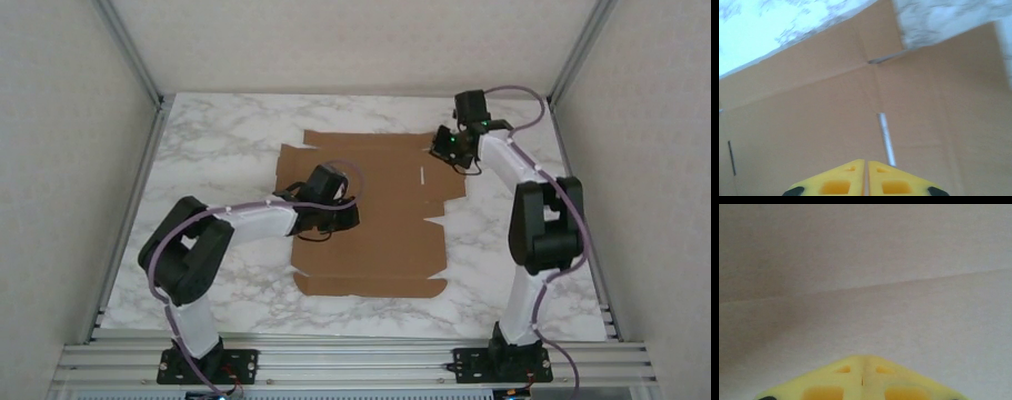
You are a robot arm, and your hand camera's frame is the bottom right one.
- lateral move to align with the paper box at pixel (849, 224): 0.7 cm left
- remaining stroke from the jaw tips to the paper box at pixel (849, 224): 4.9 cm
